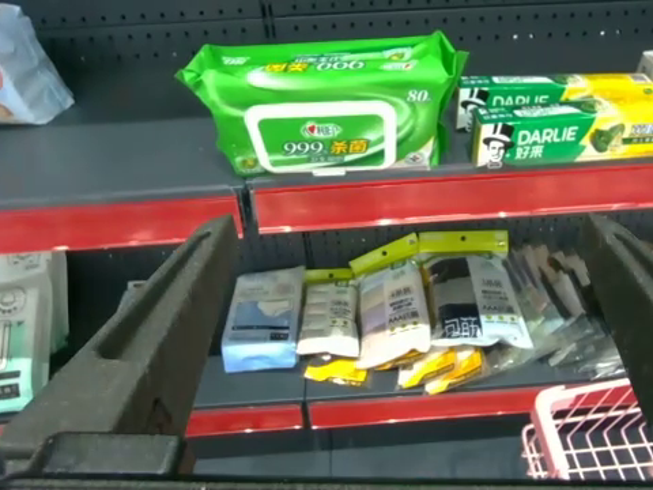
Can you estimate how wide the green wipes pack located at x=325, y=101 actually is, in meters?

About 0.104 meters.

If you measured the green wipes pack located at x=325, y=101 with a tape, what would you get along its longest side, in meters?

About 0.181 meters.

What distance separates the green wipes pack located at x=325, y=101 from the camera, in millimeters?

About 332 millimeters.

